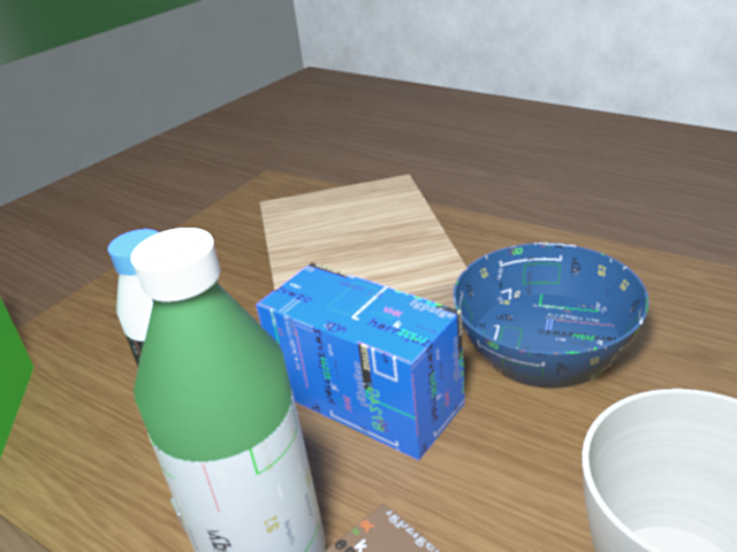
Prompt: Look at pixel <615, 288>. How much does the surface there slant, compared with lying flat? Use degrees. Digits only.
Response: 70

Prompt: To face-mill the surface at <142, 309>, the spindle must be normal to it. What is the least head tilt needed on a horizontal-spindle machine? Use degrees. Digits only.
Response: 20

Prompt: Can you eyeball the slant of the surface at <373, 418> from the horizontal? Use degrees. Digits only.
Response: 90

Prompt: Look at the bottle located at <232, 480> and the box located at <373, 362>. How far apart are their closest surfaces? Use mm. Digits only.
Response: 71

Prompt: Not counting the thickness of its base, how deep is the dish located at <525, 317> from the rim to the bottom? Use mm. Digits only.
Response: 37

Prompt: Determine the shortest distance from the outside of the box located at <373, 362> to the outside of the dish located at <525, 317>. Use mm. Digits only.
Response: 20

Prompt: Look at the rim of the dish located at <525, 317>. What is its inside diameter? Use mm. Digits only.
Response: 125

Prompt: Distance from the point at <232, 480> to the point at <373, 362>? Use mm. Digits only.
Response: 131

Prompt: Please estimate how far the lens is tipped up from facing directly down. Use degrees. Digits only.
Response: 56

